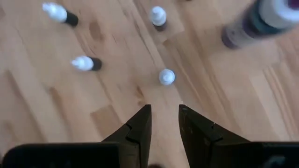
Query: What's the lateral misalignment of the white-capped bottle at column 166, row 76 relative to the jaws? (in cm)
Result: right by 0.6
Query: What's the approach distance from the fingertips to the white-capped bottle at column 166, row 76? (in cm) Just the number.
Result: 5.8
